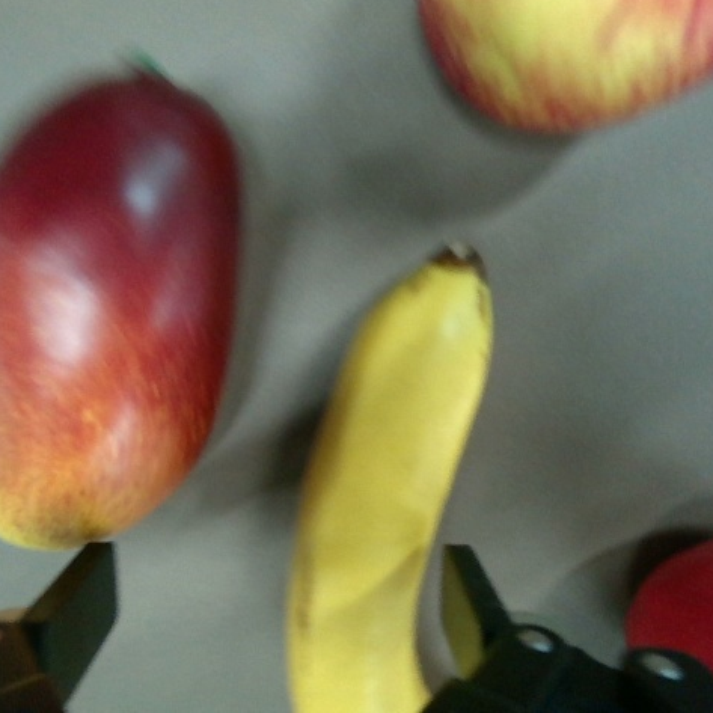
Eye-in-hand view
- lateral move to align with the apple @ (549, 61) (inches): right: 2.2
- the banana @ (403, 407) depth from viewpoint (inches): 5.9
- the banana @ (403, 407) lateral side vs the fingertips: right
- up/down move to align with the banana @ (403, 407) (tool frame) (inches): up: 2.0
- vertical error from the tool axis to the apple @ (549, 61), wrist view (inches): up: 4.9
